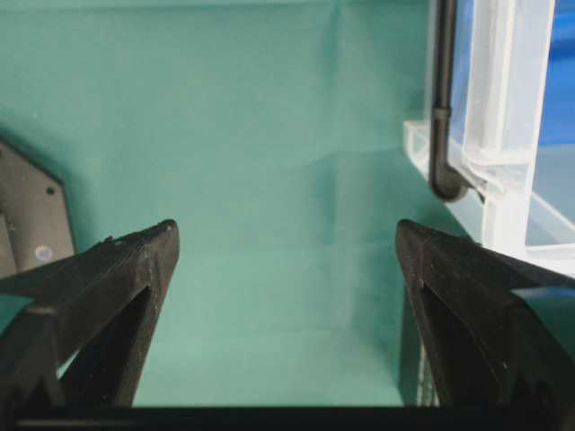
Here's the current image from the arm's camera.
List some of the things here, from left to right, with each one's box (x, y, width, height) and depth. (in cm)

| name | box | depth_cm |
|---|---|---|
| clear plastic container | [404, 0, 171, 275] | 22.6 |
| black metal bracket | [429, 0, 43, 201] | 29.9 |

